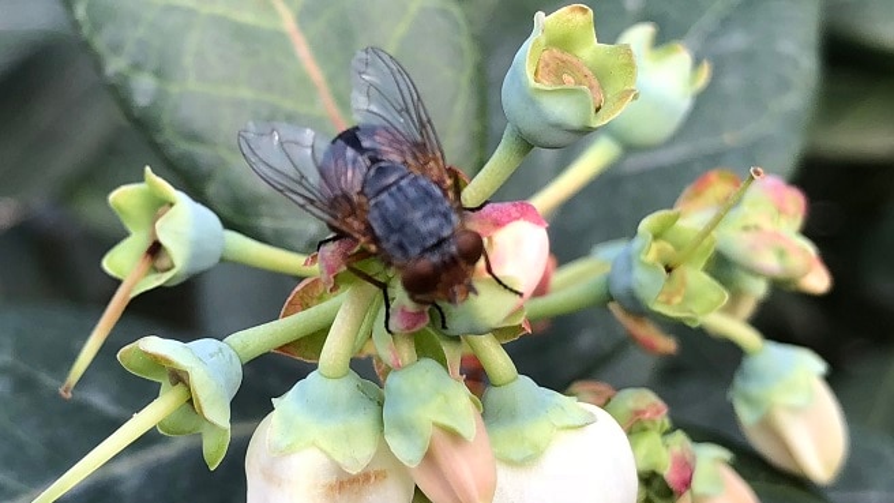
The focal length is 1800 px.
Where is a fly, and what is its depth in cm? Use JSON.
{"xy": [378, 181], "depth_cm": 6.3}
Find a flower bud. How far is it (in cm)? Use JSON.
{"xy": [755, 237], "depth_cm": 6.9}
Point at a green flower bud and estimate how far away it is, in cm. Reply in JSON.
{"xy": [791, 410], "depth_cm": 7.2}
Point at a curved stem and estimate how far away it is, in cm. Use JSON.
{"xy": [109, 318], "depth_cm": 6.1}
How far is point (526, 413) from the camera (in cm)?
5.9
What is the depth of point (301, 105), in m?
0.076
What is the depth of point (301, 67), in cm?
7.6
